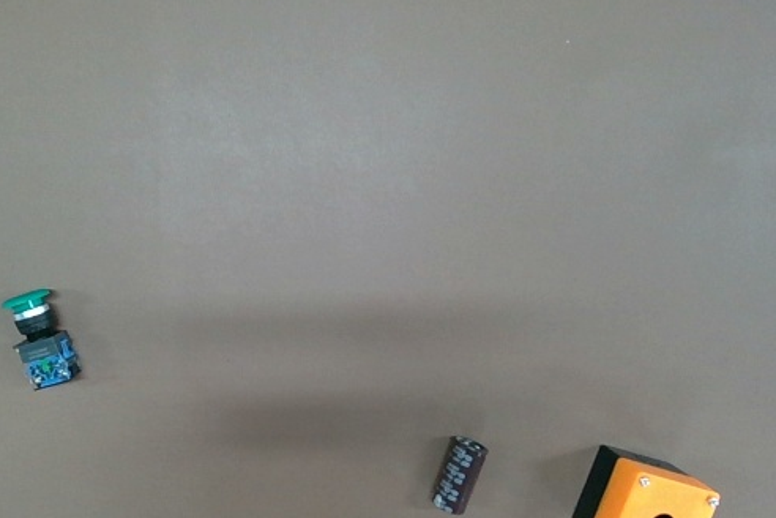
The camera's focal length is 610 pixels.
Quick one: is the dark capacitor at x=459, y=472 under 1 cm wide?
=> nope
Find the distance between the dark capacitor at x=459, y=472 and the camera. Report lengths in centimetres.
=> About 51.7 cm from the camera.
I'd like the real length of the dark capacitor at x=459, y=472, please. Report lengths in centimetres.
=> About 6.5 cm, I think.
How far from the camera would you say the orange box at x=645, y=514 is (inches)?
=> The camera is 19.3 in from the orange box at x=645, y=514.
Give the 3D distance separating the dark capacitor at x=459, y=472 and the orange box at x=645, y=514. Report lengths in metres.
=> Estimated: 0.149 m.
